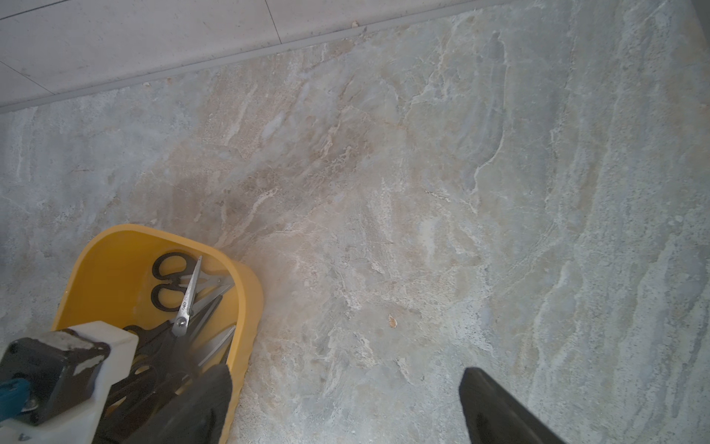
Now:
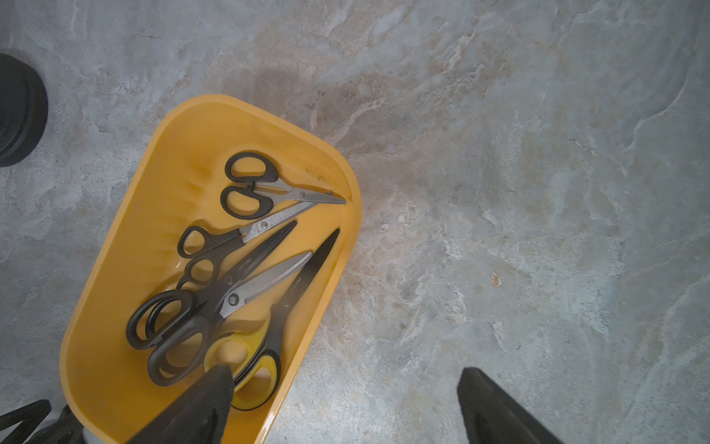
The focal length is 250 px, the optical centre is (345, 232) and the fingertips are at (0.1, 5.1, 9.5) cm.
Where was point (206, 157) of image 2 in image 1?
[132, 266]
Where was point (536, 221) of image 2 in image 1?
[415, 264]
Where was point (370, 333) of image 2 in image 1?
[295, 393]
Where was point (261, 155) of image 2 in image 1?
[182, 252]
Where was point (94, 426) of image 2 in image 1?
out of view
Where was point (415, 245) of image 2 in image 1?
[321, 304]
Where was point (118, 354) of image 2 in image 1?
out of view
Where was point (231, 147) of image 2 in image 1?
[155, 252]
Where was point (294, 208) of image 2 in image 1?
[214, 293]
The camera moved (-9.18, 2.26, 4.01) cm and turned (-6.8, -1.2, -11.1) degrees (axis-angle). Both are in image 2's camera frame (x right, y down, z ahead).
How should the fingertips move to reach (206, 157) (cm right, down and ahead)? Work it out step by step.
In image 1: (132, 266)
Lens distortion: small
Corrected for the turn = (132, 266) rotated by (6.8, 1.2, 11.1) degrees = (141, 196)
Shift in x = 141 - 206 = -65 px
Pixels from centre = 141 - 345 = -204 px
Depth = (focal length × move right - pixels from centre × move ahead) / shift = (250 × (-9.18) - (-204) × 4.01) / (-65) = (-2295 - (-818.04)) / (-65) = -1476.96 / (-65) = 22.7 cm
Right of the camera ≈ -12.6 cm
Down from the camera ≈ -6.4 cm
From the fingertips = (right, down, depth) - fingertips = (-12.6, -6.4, 22.7) - (0.1, 5.1, 9.5) = (-12.7, -11.5, 13.2) cm
Is that point where the fingertips would close? no
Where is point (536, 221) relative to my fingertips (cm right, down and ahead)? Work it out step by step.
In image 1: (415, 264)
Lens distortion: small
Corrected for the turn = (415, 264) rotated by (6.8, 1.2, 11.1) degrees = (415, 248)
Shift in x = 415 - 536 = -121 px
Pixels from centre = 415 - 345 = 70 px
Depth = (focal length × move right - pixels from centre × move ahead) / shift = (250 × (-9.18) - 70 × 4.01) / (-121) = (-2295 - 280.7) / (-121) = -2575.7 / (-121) = 21.3 cm
Right of the camera = (x - centre x) × depth / focal length = (536 - 345) × 21.3 / 250 = 16.3 cm
Down from the camera = (y - centre y) × depth / focal length = (221 - 232) × 21.3 / 250 = -0.9 cm
From the fingertips = (right, down, depth) - fingertips = (16.3, -0.9, 21.3) - (0.1, 5.1, 9.5) = (16.2, -6.0, 11.8) cm
Is that point where the fingertips would close? no
